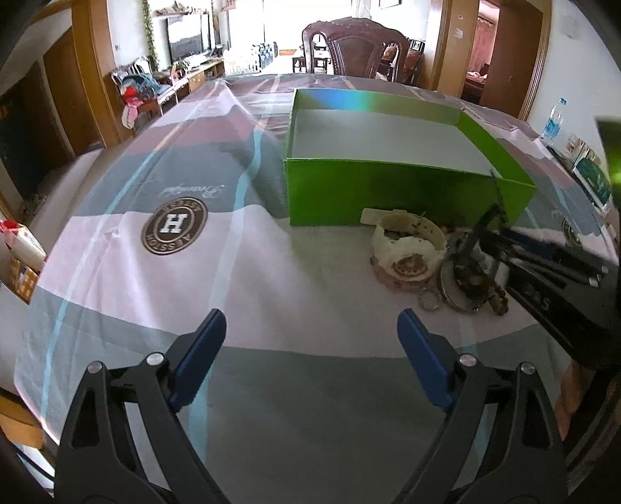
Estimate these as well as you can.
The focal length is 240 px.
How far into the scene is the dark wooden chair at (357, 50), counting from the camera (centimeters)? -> 73.3
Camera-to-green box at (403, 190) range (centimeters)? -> 18.5
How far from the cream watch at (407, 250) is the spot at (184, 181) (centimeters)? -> 27.0
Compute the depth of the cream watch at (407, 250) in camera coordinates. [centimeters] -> 16.3
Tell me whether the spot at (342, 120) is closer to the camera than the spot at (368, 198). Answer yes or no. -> no
